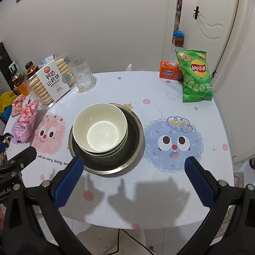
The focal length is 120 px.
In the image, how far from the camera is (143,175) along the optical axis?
0.281 m

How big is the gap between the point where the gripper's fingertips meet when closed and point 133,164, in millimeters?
178

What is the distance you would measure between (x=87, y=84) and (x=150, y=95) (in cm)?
23.4

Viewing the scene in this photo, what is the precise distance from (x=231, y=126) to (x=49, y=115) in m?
1.534

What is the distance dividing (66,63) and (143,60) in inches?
30.88

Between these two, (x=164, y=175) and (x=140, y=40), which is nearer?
(x=164, y=175)

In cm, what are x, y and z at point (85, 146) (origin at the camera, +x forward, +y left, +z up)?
(24.8, 9.1, -4.0)

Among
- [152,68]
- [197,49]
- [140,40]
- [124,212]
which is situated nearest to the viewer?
[124,212]

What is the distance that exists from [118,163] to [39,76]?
0.401 metres

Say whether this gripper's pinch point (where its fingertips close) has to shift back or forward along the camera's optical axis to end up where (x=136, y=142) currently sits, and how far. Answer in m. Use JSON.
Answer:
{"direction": "forward", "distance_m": 0.145}

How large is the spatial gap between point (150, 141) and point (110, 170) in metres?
0.137

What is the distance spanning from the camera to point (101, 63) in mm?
1012

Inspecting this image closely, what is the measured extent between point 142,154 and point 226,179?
0.888 feet

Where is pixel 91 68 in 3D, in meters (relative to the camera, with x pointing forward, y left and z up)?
(1.069, 0.365, 0.583)

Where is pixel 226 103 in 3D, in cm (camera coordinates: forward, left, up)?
(100.8, -112.0, 26.6)

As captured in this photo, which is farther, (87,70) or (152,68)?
(152,68)

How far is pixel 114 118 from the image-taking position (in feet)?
0.914

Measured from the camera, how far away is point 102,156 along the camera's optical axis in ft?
0.788

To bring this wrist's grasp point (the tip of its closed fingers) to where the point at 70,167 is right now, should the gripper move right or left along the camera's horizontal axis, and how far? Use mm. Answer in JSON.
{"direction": "left", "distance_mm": 55}

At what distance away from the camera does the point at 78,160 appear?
0.331 ft

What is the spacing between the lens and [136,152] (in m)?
0.256

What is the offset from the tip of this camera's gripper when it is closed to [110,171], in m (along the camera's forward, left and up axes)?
(0.112, 0.043, -0.062)

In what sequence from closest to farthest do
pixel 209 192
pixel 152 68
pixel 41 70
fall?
pixel 209 192
pixel 41 70
pixel 152 68

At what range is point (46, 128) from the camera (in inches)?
14.50

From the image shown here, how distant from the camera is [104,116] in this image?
0.950 ft

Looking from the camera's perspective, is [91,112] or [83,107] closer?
[91,112]

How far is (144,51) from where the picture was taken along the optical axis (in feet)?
2.939
